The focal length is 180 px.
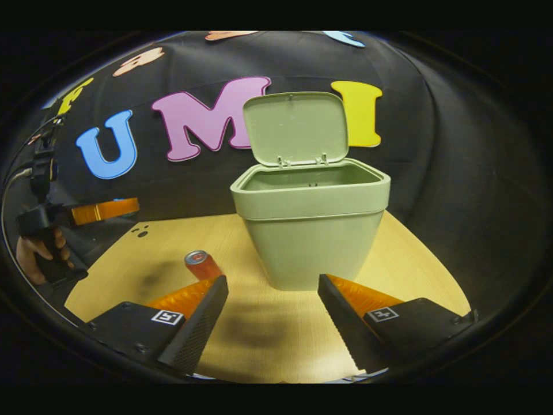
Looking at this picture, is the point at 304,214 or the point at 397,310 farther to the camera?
the point at 304,214

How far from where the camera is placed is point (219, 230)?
0.595m

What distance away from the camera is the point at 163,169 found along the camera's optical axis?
52.1 cm

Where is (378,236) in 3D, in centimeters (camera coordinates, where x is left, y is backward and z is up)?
(-31.8, -46.6, -9.3)

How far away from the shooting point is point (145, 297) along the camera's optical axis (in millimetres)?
306

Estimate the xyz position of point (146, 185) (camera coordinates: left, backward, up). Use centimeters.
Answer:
(53.1, -55.7, 11.9)

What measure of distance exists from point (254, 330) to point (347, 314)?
10.41 inches

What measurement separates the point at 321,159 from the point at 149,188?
25.88 inches

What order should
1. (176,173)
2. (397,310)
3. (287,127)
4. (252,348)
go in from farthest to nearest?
(176,173), (287,127), (252,348), (397,310)

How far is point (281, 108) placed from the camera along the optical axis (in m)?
0.288

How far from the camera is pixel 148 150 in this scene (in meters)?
0.454

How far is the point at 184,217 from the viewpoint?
69.5cm

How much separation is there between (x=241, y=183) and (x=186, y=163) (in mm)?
404

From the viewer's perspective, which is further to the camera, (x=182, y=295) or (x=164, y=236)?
(x=164, y=236)

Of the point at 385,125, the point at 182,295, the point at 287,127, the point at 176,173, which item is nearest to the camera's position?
the point at 182,295

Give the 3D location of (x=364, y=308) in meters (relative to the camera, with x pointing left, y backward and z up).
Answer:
(-0.055, -0.077, -0.067)

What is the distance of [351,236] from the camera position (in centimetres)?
22.6

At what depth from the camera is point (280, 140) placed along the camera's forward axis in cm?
33.5

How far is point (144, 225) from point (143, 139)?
0.495 meters

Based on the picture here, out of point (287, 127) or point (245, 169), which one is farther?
point (245, 169)

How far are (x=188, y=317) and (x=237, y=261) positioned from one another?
0.389 m

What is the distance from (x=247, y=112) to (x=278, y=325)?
46.7 cm

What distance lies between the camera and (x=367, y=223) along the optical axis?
0.701 feet
